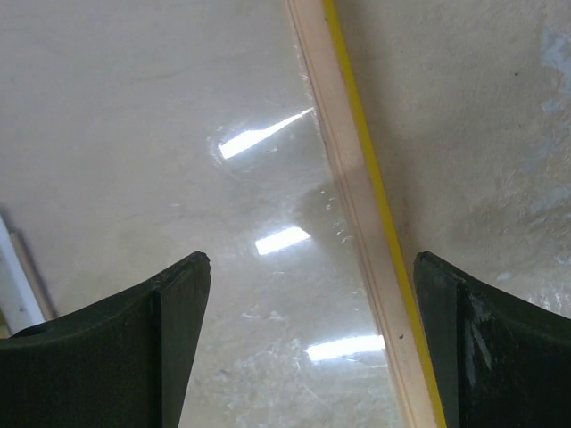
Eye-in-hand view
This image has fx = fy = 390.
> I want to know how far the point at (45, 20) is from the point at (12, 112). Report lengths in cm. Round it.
Straight line: 7 centimeters.
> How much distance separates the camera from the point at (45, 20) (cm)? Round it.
23 centimeters or so.
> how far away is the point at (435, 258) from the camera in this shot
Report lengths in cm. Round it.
Around 13 centimeters.
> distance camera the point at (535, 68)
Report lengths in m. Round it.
Maybe 0.14 meters.
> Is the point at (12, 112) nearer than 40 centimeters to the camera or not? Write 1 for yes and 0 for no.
1
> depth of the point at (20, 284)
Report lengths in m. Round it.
Close to 0.29 meters.
